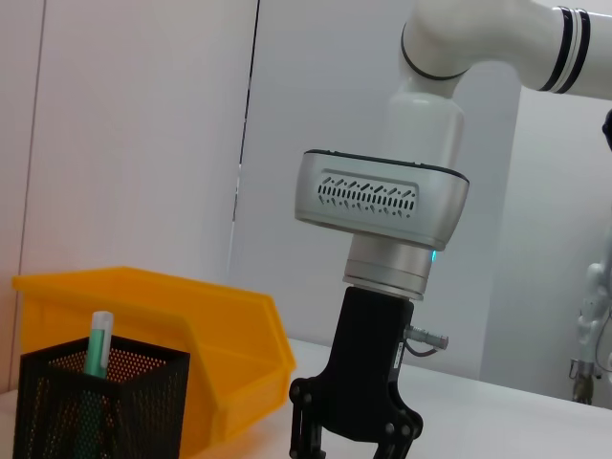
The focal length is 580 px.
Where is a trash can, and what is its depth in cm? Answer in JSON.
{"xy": [191, 343], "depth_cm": 42.9}
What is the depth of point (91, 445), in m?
0.321
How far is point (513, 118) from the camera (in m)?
0.802
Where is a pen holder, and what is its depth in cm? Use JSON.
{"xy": [100, 407], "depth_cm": 31.7}
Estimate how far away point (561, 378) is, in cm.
235.3
